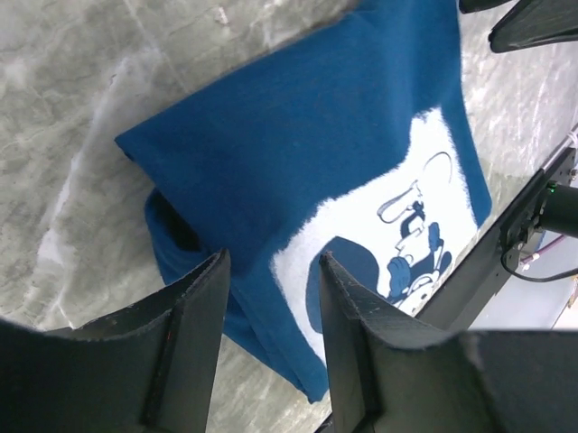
Depth to the spot at pixel (254, 309), please. Measure in m. Just the number.

0.177

Which of the two, the spot at pixel (24, 51) or the spot at pixel (224, 56), is further from the camera?

spot at pixel (224, 56)

Estimate the camera's range to the spot at pixel (480, 54). Measure in m. Just the number.

0.289

Between the spot at pixel (223, 39) and the spot at pixel (472, 296), what's the distance (m)? Just the number.

0.414

Is it the spot at pixel (223, 39) or the spot at pixel (472, 296) that's closer to the camera?

spot at pixel (223, 39)

distance from the spot at pixel (480, 54) to the spot at pixel (224, 56) (m)? Just the number.

0.237

how far is the spot at pixel (24, 51) from the spot at pixel (254, 309) in real life
Measure in m. Just the number.

0.138

